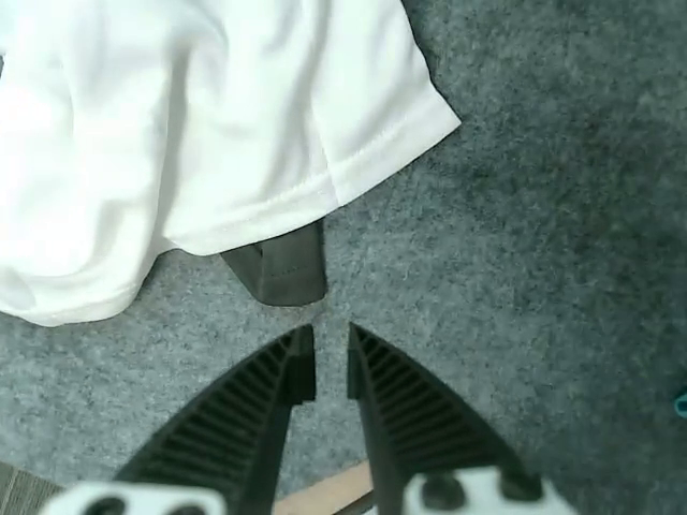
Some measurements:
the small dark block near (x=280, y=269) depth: 22.4 cm.
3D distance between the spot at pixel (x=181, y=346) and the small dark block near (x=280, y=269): 6.9 cm.
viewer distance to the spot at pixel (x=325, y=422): 24.9 cm.
